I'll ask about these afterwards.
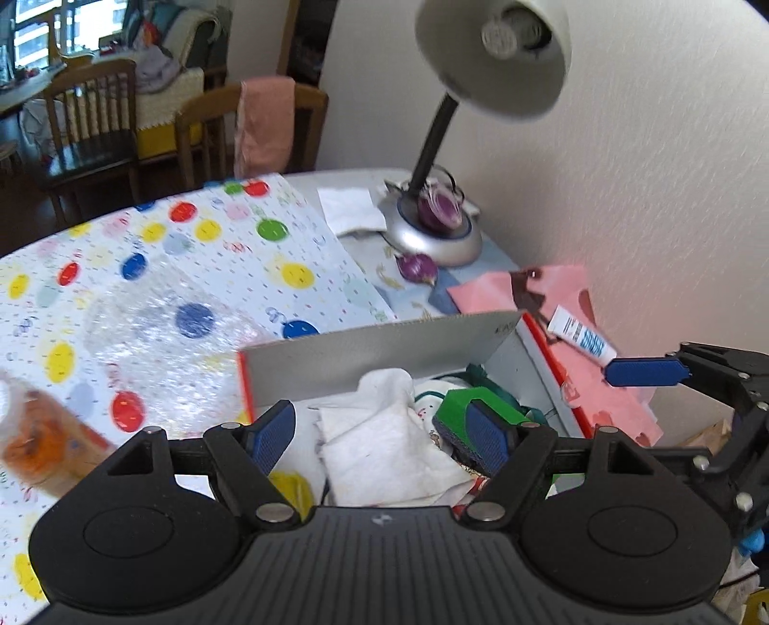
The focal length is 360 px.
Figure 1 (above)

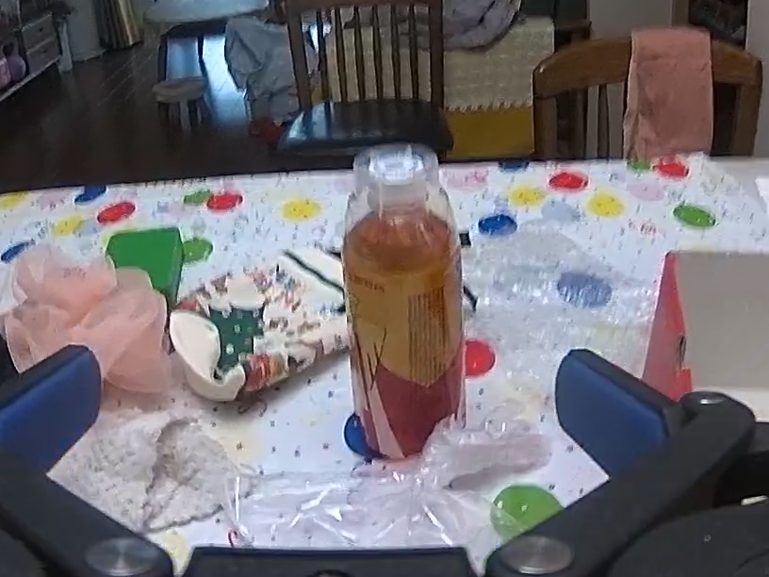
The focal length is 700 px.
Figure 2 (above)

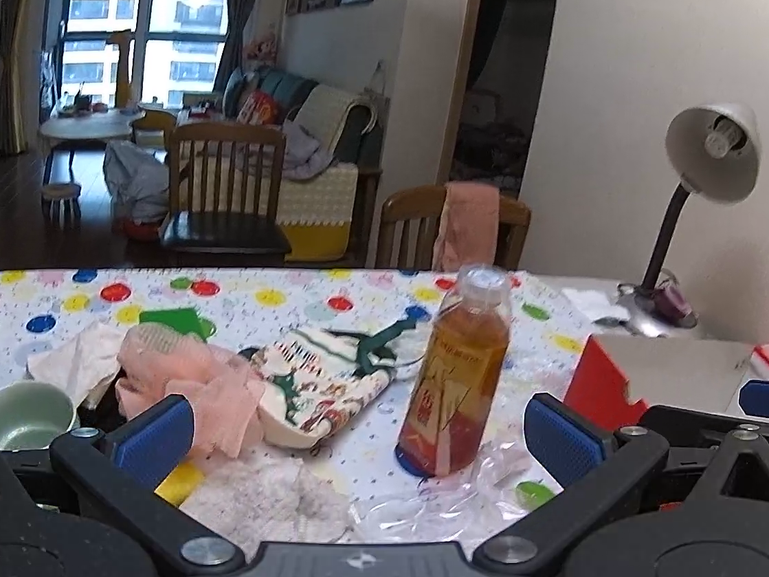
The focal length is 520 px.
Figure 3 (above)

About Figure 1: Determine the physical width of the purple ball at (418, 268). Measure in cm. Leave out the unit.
5.3

